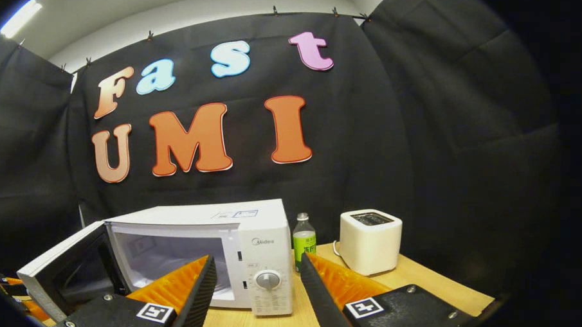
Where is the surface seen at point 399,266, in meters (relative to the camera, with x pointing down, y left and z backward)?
(0.315, -0.322, -0.439)

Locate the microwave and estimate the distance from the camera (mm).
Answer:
(200, 250), 546 mm

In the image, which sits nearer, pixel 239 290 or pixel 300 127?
pixel 239 290

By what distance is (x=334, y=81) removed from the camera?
0.812 metres

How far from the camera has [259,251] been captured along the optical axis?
291mm

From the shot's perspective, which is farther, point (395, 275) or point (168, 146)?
point (168, 146)

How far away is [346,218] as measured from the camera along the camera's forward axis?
1.836ft

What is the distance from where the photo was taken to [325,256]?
2.045 feet

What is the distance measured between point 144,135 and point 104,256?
2.113 feet

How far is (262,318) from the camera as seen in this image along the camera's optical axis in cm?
29.8

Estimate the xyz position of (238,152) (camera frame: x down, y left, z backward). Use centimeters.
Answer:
(-4.8, 20.0, -75.8)

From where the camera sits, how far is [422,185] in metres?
0.737

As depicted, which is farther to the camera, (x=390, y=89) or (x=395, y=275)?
(x=390, y=89)

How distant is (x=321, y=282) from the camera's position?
0.101 meters

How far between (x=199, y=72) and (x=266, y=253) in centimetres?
86.1

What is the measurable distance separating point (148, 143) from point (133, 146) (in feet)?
0.289

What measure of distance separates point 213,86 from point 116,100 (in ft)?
1.749

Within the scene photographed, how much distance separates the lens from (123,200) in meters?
0.692
